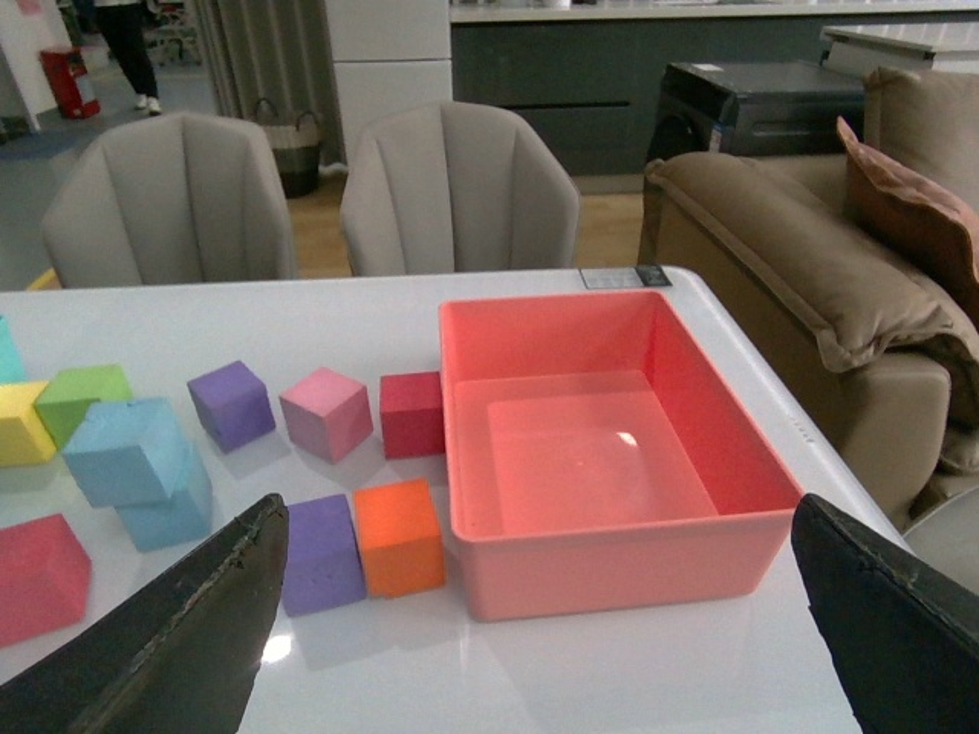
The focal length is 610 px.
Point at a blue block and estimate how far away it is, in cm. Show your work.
Position in the image: (124, 454)
Edge pixels: (65, 457), (185, 448)
Span in pixels = √((185 - 65)² + (457 - 448)²) = 120 px
Actual span ≈ 8.5 cm
Depth = focal length · actual span / span in pixels = 610 · 8.5 / 120 = 43.2 cm
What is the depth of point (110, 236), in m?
1.173
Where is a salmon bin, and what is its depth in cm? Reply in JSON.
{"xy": [617, 482], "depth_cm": 56.3}
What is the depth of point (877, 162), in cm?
121.2
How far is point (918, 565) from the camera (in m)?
0.080
